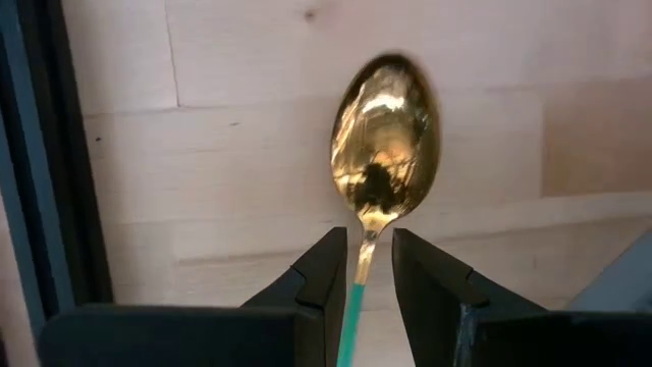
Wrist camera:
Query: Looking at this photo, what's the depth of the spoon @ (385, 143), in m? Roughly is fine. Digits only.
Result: 0.13
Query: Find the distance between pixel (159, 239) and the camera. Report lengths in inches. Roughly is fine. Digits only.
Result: 6
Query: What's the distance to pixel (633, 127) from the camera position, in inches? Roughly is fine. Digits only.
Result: 5
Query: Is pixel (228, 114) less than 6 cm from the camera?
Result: No.
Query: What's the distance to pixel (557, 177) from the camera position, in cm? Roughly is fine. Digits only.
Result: 14
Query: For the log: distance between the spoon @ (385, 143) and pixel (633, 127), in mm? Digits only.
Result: 103
